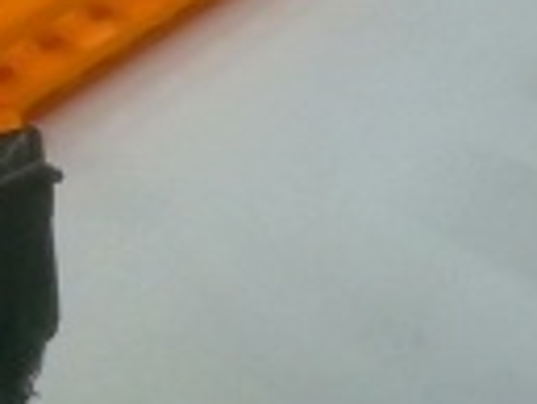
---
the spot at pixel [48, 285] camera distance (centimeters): 8.4
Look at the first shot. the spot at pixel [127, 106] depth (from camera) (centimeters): 34.3
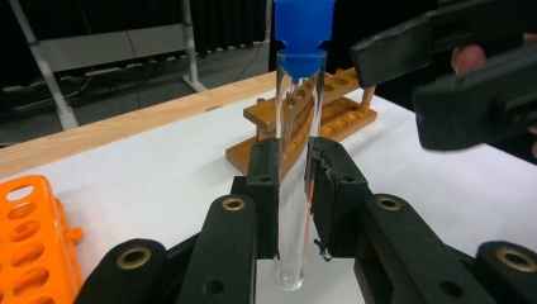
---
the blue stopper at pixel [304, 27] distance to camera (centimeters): 6.3
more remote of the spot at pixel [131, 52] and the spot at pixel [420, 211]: spot at pixel [131, 52]
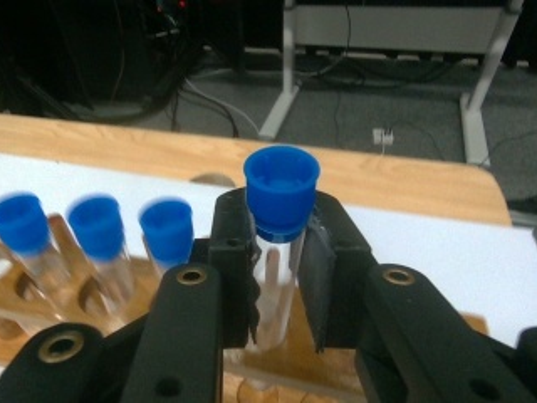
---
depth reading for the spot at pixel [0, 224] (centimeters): 11.0
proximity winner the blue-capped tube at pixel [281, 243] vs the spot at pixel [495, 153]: blue-capped tube at pixel [281, 243]
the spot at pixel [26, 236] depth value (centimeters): 11.6
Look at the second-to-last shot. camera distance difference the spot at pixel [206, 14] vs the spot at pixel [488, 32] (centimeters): 198.6
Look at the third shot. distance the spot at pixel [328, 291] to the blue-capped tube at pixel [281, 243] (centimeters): 1.4
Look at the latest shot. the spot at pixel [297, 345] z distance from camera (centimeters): 11.8
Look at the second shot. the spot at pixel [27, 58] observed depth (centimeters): 162.0
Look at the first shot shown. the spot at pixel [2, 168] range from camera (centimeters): 7.6
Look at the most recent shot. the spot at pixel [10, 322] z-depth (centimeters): 19.0
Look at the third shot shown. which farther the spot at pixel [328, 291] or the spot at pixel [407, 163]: spot at pixel [407, 163]
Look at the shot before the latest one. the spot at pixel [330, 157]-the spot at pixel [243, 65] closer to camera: spot at pixel [330, 157]
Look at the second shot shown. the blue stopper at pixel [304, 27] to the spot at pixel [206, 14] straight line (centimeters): 236.8
